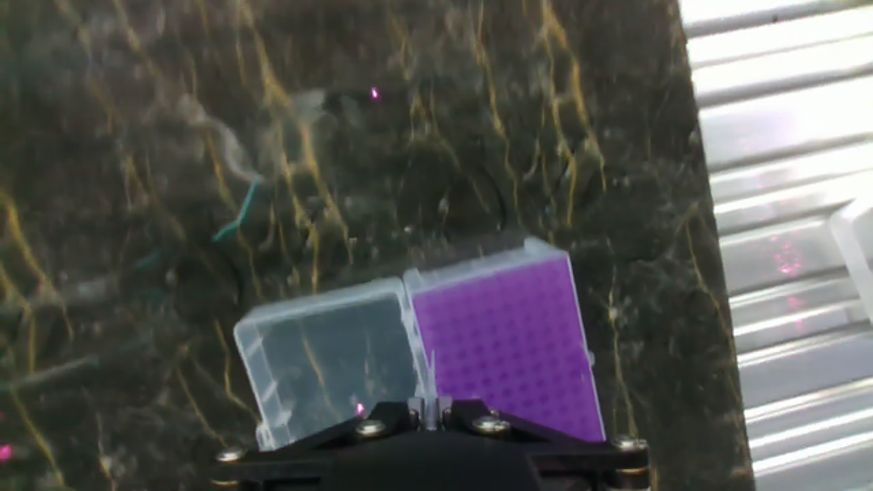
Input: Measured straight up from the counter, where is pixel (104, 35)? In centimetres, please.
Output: around 0.0 cm
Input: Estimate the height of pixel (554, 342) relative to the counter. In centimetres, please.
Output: around 4.5 cm
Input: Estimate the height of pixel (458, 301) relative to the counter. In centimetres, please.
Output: around 4.4 cm
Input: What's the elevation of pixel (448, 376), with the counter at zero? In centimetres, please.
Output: around 4.5 cm
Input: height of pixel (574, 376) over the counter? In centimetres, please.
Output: around 4.5 cm
